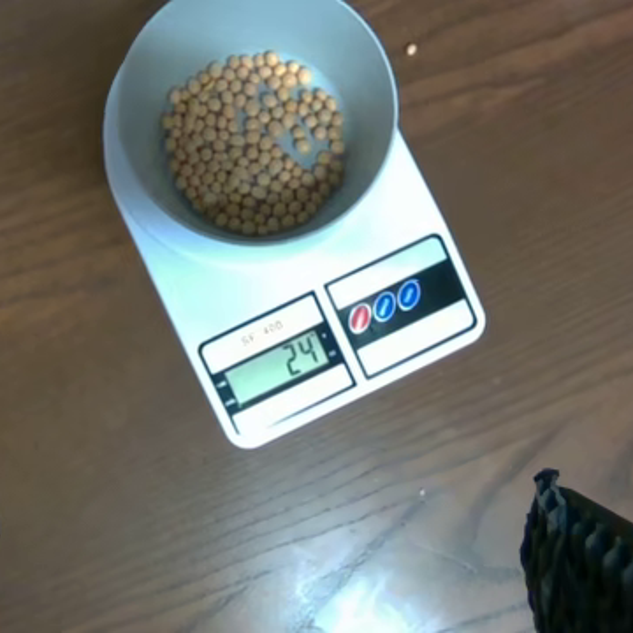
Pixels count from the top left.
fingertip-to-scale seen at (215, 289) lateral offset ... left: 2.4 cm
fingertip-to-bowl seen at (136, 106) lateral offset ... left: 5.6 cm
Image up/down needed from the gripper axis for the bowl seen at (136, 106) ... up
